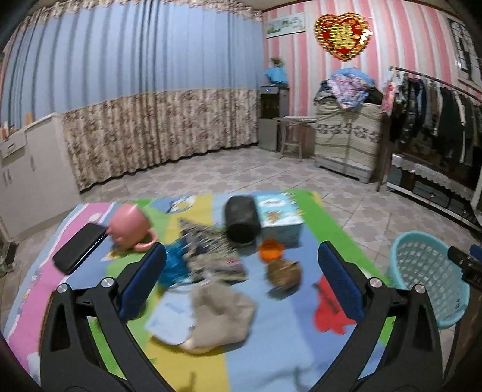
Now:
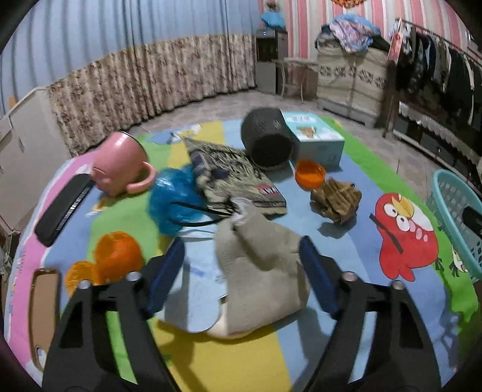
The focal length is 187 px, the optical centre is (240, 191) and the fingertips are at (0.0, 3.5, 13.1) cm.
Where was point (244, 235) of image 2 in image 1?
[205, 293]
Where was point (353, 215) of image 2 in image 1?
[295, 284]
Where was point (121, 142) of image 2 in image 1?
[132, 211]
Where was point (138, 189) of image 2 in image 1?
[142, 248]
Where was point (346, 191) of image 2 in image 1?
[285, 269]
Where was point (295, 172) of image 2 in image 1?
[260, 249]
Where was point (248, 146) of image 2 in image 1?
[226, 226]
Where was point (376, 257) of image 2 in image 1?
[311, 315]
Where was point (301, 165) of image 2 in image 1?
[265, 243]
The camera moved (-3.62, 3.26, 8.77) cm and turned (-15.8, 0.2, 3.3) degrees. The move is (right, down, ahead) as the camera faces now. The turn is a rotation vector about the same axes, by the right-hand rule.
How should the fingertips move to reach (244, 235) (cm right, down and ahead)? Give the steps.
In image 1: (205, 293)
Lens distortion: too large to triangulate
Depth by eye ≈ 11.7 cm
Right of the camera = (x - centre x) × depth / focal length = (244 - 240) × 11.7 / 187 = 0.3 cm
Down from the camera = (y - centre y) × depth / focal length = (235 - 191) × 11.7 / 187 = 2.8 cm
From the fingertips = (right, down, depth) - fingertips = (0.3, 2.8, 11.7) - (0.0, 3.5, 13.1) = (0.3, -0.7, -1.4) cm
Would closing now pinch that exact spot? maybe
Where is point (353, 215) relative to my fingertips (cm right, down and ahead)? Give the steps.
In image 1: (295, 284)
Lens distortion: too large to triangulate
Depth by eye ≈ 16.6 cm
Right of the camera ≈ 11.6 cm
Down from the camera ≈ 2.4 cm
From the fingertips = (right, down, depth) - fingertips = (11.6, 2.4, 16.6) - (0.0, 3.5, 13.1) = (11.6, -1.1, 3.5) cm
Would closing now pinch that exact spot? no
